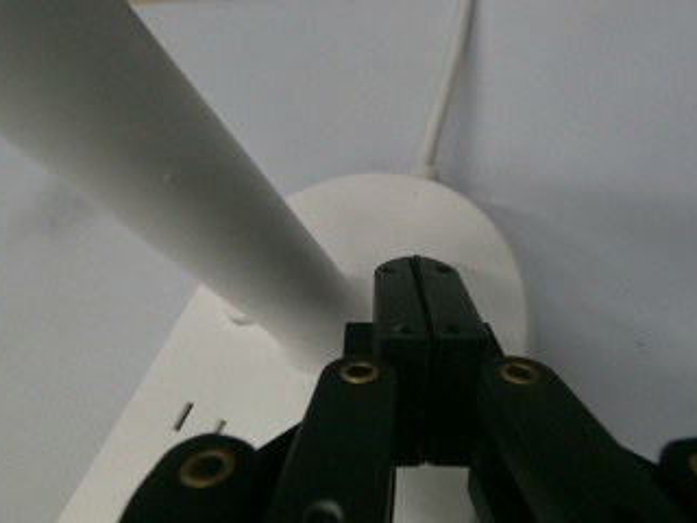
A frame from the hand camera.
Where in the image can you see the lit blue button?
I'd need a view that shows the lit blue button, and this one doesn't.

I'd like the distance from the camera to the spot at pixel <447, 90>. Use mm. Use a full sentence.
Relative to the camera, the spot at pixel <447, 90> sits at a depth of 185 millimetres.

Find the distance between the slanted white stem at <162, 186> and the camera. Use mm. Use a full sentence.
The slanted white stem at <162, 186> lies at roughly 65 millimetres from the camera.

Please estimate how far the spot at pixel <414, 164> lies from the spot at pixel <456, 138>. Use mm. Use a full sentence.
distance from the spot at pixel <414, 164> to the spot at pixel <456, 138> is roughly 19 millimetres

